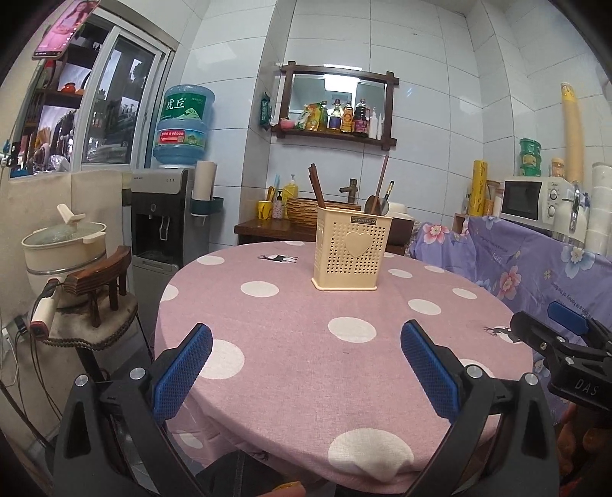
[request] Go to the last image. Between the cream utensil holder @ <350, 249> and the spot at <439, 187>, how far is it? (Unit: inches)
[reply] 49.9 in
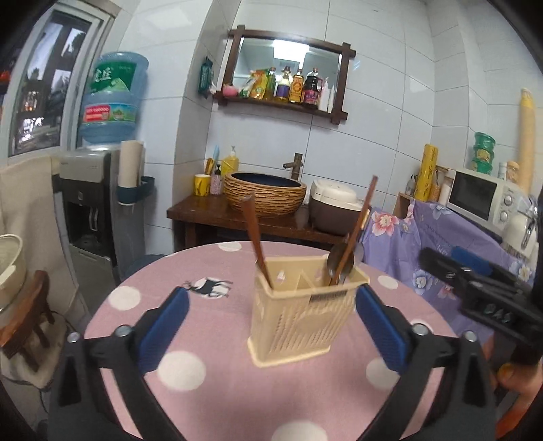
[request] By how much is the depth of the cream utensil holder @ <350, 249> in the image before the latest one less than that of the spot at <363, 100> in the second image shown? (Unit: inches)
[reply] 22.7 in
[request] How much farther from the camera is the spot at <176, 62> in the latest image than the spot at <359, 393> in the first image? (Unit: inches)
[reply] 16.1 in
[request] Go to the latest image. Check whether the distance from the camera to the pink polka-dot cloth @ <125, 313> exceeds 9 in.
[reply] yep
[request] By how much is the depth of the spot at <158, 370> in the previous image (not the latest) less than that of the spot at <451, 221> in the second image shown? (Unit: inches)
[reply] 25.8 in
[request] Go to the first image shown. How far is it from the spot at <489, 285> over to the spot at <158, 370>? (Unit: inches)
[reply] 48.0 in
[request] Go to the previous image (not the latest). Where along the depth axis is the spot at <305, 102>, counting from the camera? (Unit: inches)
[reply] 50.6 in
